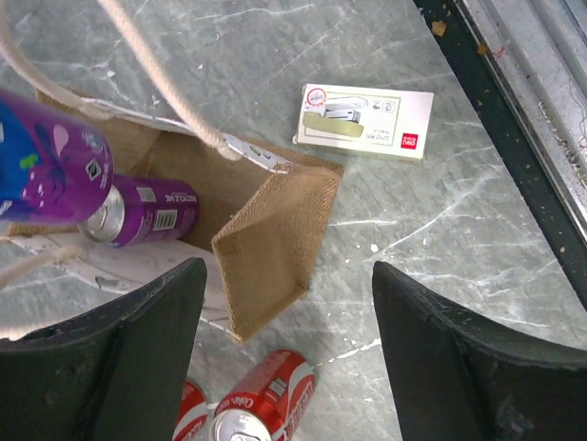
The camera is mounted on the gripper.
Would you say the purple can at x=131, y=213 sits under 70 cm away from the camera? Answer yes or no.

yes

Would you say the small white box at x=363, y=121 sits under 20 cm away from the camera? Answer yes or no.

no

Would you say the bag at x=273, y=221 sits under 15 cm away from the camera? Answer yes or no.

no

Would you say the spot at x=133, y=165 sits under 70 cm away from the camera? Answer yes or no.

yes

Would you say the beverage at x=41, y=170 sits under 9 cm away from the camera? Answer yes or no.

no

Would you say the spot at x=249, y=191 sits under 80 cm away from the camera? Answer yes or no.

yes

